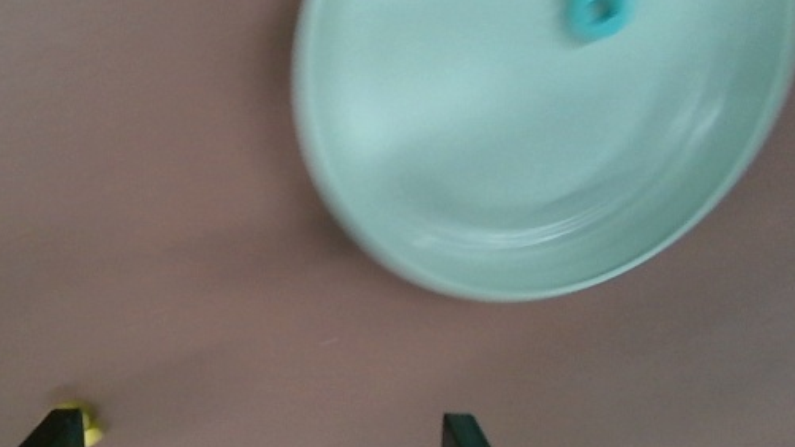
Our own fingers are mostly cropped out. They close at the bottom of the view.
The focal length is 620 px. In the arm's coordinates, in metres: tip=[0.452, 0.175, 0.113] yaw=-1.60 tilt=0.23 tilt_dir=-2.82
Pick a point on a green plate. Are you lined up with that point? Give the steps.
Green plate: at (553, 22)
Spot straight below the gripper: (259, 249)
Offset right in the picture ≈ 0.122 m
Offset up in the picture ≈ 0.098 m
Picture right, in the arm's axes = (cos(yaw), sin(yaw)) = (cos(-1.60), sin(-1.60)) = (-0.029, -1.000)
Picture up, in the arm's axes = (-sin(yaw), cos(yaw)) = (1.000, -0.029)
Move = offset right × picture right + offset up × picture up = 0.122 × (-0.029, -1.000) + 0.098 × (1.000, -0.029) = (0.094, -0.125) m
Target = tip + move = (0.452, 0.175) + (0.094, -0.125) = (0.546, 0.050) m
Distance to move = √(0.094² + (-0.125)²) = 0.156 m
Lined up (within 0.02 m)? 0.156 ≥ 0.02, so no
